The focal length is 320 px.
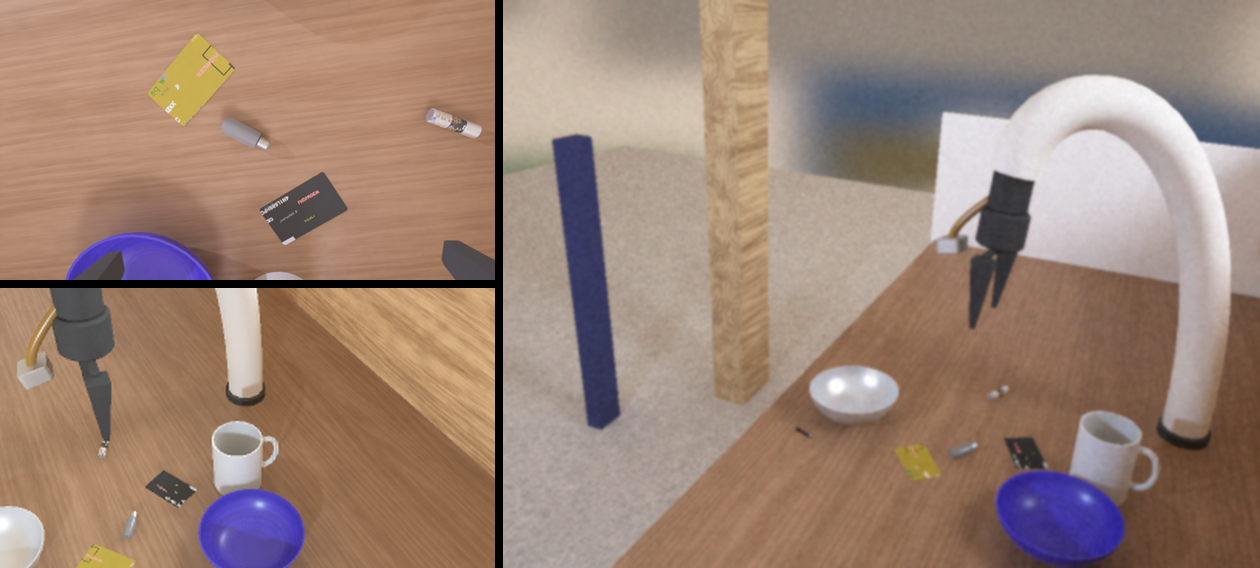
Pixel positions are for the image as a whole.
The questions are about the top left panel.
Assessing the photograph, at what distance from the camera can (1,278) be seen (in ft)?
1.370

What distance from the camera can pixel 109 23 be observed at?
13.15 inches

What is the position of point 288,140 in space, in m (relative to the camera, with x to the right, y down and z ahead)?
(0.045, 0.000, 0.346)

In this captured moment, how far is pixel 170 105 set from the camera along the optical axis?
34.7cm

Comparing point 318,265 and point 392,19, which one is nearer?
point 392,19

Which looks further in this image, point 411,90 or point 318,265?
point 318,265

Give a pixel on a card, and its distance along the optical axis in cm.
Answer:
(304, 208), 36.1 cm

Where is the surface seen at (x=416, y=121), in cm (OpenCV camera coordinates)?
(17.6, -1.9, 33.1)

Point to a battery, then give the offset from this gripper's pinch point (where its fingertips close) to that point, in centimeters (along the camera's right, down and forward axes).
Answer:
[453, 123], offset (19.3, -5.6, 20.7)

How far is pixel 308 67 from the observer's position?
32.8 cm

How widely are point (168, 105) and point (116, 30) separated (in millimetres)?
94

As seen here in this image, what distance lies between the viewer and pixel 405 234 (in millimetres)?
359

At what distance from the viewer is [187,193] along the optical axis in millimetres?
370

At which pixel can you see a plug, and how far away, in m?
[245,133], 0.330 m

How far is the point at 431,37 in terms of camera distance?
31.2 cm

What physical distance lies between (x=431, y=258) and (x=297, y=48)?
282 mm

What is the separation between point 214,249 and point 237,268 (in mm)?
38

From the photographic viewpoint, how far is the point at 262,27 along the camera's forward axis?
0.323 metres

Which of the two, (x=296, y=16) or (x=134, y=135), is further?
(x=134, y=135)

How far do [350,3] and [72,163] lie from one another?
352 mm
